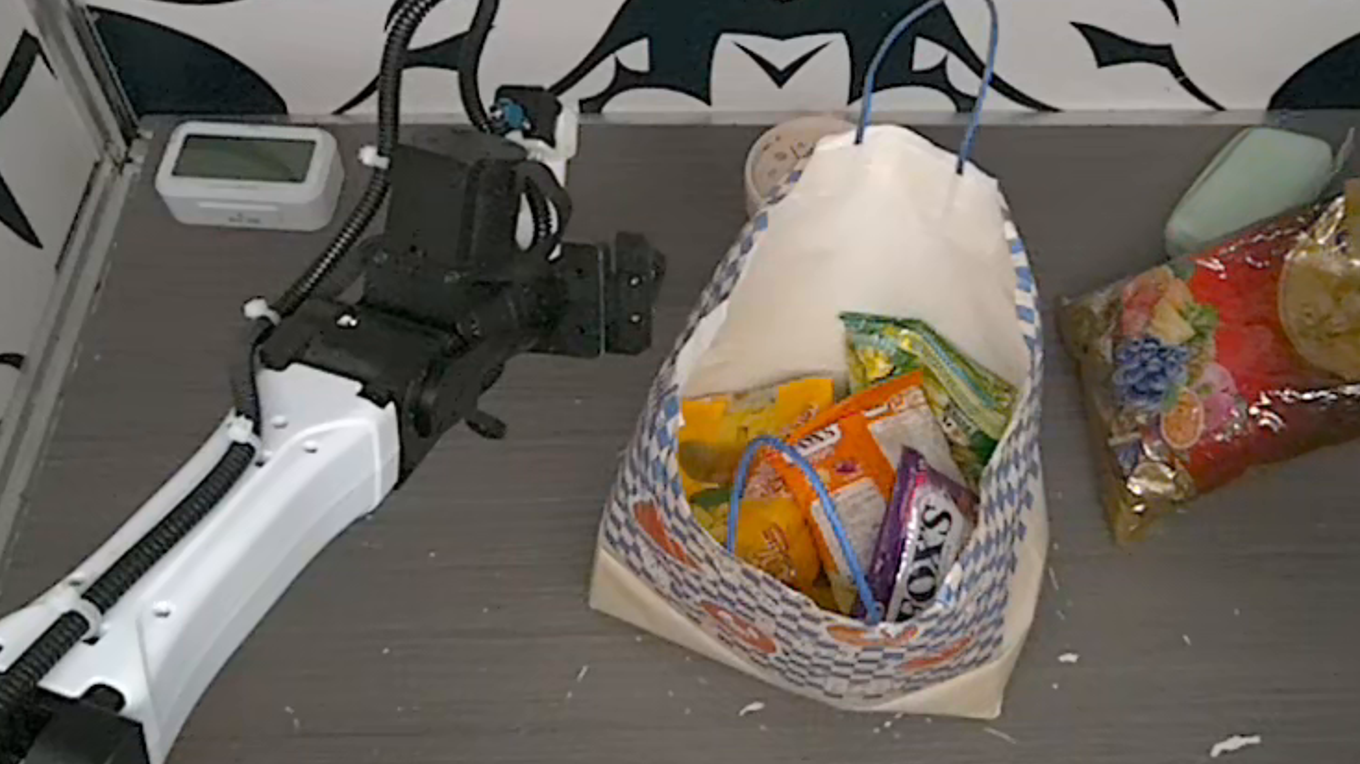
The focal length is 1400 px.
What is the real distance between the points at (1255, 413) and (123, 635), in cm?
71.0
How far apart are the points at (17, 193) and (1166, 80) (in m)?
0.981
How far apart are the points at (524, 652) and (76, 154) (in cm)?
63.9
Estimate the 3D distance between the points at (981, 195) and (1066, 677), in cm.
32.7
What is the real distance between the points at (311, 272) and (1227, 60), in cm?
88.3
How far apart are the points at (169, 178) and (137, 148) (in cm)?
14.2
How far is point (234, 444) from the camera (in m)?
0.537
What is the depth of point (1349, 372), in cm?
90.8
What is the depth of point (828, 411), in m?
0.925
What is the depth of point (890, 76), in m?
1.250
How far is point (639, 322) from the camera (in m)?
0.780
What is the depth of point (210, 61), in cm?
122.9
